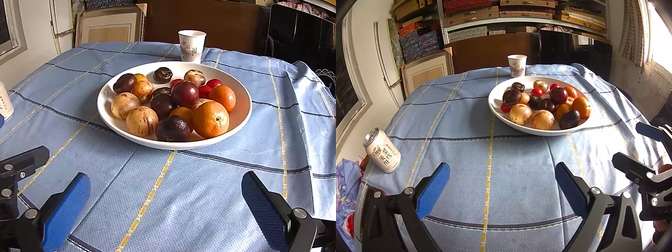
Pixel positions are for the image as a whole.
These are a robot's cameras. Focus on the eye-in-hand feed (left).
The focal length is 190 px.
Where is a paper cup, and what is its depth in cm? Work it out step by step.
Pixel: (191, 45)
Edge pixels: (179, 44), (204, 47)
Size in the image = sqrt((204 - 179)**2 + (47 - 44)**2) = 25 px
Real size ~ 6.3 cm
Depth = focal length * real size / size in the image = 190 * 6.3 / 25 = 47.9 cm
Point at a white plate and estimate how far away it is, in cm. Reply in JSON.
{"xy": [104, 101], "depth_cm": 30.5}
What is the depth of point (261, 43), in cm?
106.7
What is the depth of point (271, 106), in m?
0.34
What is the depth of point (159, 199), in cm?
19.9
